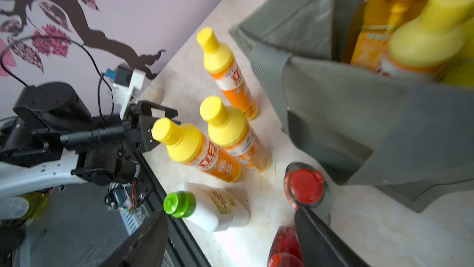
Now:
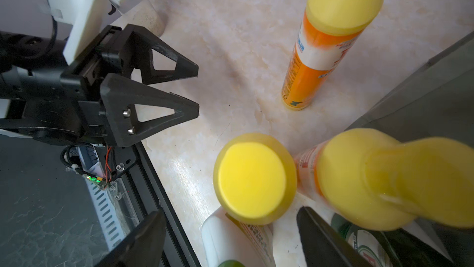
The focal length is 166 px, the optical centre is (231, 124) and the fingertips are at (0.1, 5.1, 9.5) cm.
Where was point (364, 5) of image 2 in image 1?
[220, 57]
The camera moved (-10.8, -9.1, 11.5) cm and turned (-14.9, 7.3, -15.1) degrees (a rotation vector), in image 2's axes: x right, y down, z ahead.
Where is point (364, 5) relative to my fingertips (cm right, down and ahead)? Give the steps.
Same point in image 1: (220, 57)
Lens distortion: small
With the camera's turn undone = (220, 57) rotated by (14.9, -7.3, 15.1) degrees = (223, -5)
Parallax in x = 223 − 364 = -141 px
Pixels from centre = 223 − 231 = -8 px
Depth = (focal length × move right − pixels from centre × move ahead) / parallax = (166 × (-10.8) − (-8) × 11.5) / (-141) = (-1792.8 − (-92)) / (-141) = -1700.8 / (-141) = 12.1 cm
Right of the camera ≈ 9.7 cm
Down from the camera ≈ -8.0 cm
Offset = (right, down, depth) − fingertips = (9.7, -8.0, 12.1) − (0.1, 5.1, 9.5) = (9.6, -13.1, 2.6) cm
Between the fingers? no
